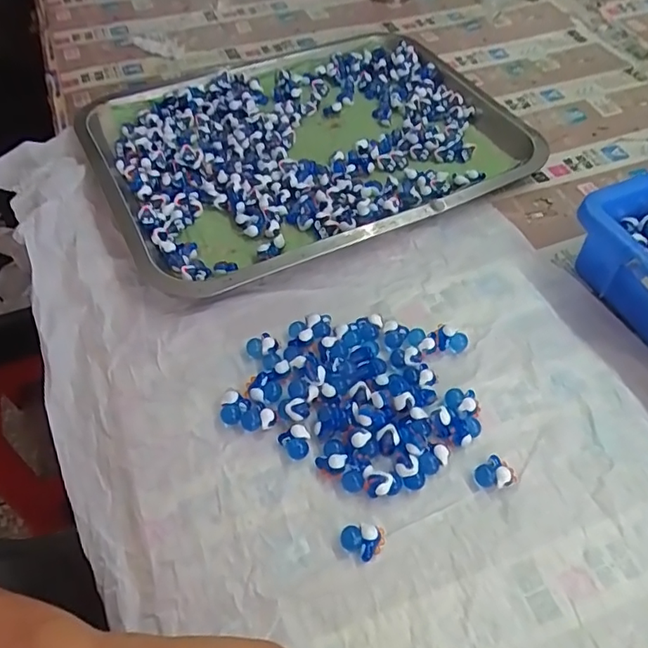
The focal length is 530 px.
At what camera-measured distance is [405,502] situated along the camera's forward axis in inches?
11.31

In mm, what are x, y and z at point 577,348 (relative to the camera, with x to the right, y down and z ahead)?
(167, 16, 348)

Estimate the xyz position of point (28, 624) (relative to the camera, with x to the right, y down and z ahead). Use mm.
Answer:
(-118, 120, 211)

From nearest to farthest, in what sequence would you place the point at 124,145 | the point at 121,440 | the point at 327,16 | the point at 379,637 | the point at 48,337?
the point at 379,637
the point at 121,440
the point at 48,337
the point at 124,145
the point at 327,16

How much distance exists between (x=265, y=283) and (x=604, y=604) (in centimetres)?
26.6

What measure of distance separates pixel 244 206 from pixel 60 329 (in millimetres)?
159

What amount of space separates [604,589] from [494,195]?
0.952 ft

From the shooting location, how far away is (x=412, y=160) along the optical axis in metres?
0.458

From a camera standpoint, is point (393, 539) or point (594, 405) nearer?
point (393, 539)

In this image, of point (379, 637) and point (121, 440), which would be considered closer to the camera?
point (379, 637)

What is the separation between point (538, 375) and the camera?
1.102 feet

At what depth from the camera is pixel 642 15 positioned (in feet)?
2.052

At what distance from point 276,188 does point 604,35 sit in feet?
1.476

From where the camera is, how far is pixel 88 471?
305mm

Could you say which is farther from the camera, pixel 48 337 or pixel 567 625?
pixel 48 337

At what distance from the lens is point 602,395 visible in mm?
326

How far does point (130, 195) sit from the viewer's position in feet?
1.393

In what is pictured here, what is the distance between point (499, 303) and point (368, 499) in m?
0.169

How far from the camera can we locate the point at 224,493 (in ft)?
0.947

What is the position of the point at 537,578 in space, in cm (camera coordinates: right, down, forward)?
(10.7, 12.8, 26.6)

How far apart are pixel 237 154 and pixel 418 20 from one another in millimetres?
322

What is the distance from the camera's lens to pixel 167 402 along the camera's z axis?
0.320 m

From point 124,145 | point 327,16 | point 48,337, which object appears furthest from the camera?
point 327,16
